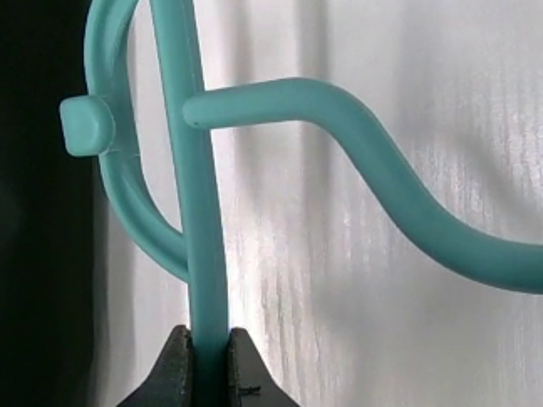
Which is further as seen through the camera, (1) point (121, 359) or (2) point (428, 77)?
(1) point (121, 359)

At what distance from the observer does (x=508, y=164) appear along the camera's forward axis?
151mm

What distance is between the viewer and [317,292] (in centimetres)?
17.1

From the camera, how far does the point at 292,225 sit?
6.82 inches

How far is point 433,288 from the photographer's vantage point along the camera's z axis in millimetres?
158

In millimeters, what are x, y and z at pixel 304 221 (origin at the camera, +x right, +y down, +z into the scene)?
(8, 5, 172)

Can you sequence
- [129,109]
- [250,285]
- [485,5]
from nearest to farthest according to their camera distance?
[129,109]
[485,5]
[250,285]

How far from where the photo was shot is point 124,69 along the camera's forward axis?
130 mm

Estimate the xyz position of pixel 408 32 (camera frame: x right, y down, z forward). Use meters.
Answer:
(0.031, -0.039, 0.160)

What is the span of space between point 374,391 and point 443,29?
0.290 feet

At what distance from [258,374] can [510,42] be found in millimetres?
92

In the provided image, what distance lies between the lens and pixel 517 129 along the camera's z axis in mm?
150

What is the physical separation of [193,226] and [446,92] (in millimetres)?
71

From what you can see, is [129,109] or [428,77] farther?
[428,77]

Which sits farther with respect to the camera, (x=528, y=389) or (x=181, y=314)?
(x=181, y=314)

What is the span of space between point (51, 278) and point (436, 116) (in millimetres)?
117

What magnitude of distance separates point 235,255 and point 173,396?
8.1 centimetres

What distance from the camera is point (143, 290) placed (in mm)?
194

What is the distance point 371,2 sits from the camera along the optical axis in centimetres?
16.3

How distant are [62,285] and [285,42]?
96 millimetres

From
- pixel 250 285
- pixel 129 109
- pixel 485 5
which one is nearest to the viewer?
pixel 129 109

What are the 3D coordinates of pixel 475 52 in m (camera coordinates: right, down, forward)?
(0.045, -0.033, 0.154)

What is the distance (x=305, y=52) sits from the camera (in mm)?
171
